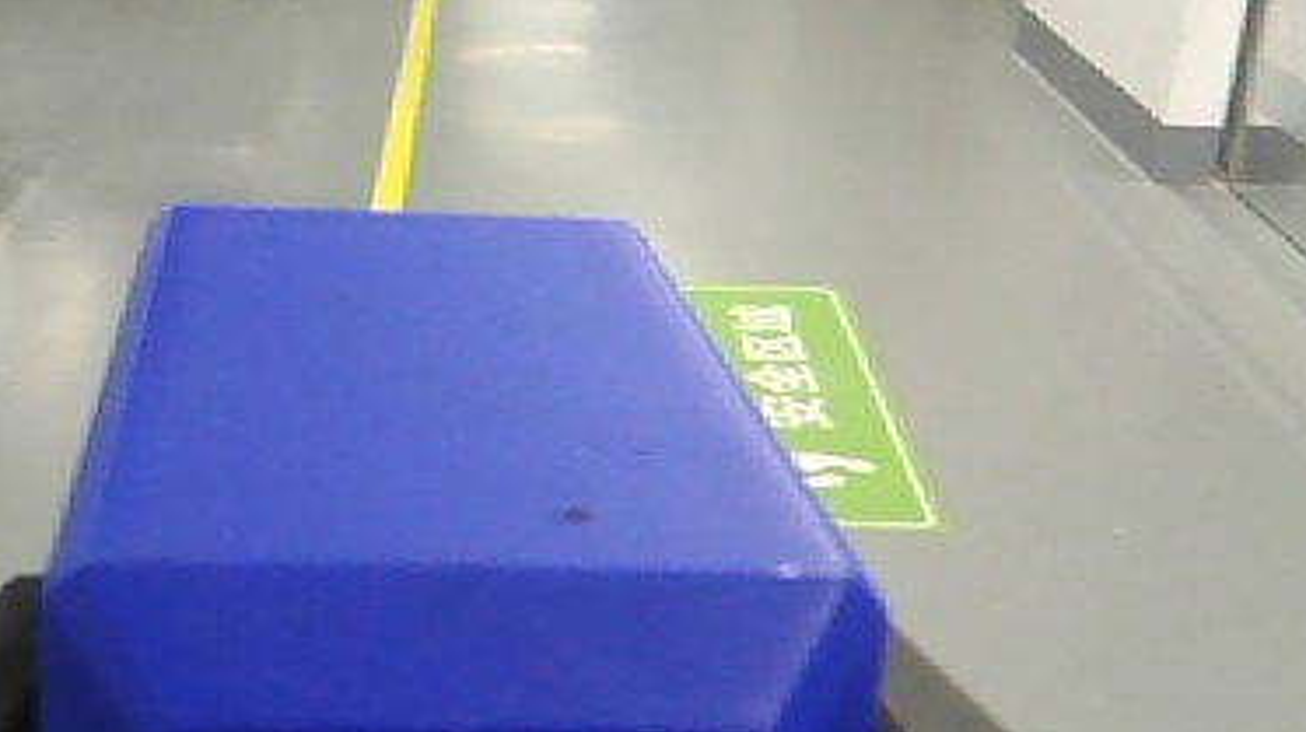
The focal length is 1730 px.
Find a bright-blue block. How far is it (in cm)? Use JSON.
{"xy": [425, 541], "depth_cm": 9.7}
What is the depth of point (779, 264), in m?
2.91
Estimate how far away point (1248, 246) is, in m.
2.99
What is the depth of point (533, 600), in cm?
9.3
